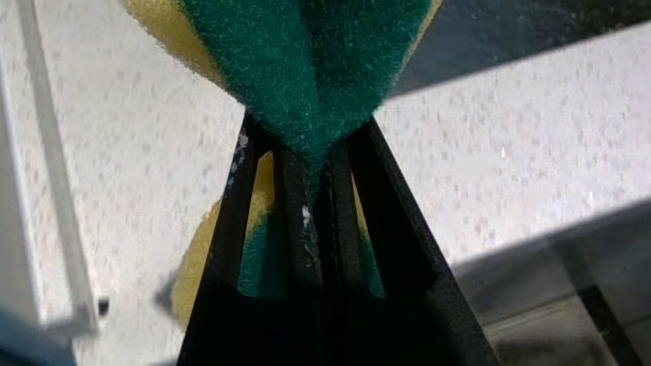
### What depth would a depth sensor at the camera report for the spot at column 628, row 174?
About 0.363 m

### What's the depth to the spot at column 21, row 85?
About 0.301 m

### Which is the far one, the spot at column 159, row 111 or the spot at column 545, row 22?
The spot at column 545, row 22

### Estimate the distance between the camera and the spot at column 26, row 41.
About 0.321 m

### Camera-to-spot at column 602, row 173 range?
About 0.361 m

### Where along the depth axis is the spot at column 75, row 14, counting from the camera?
About 0.369 m

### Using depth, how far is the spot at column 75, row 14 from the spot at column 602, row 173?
About 0.316 m

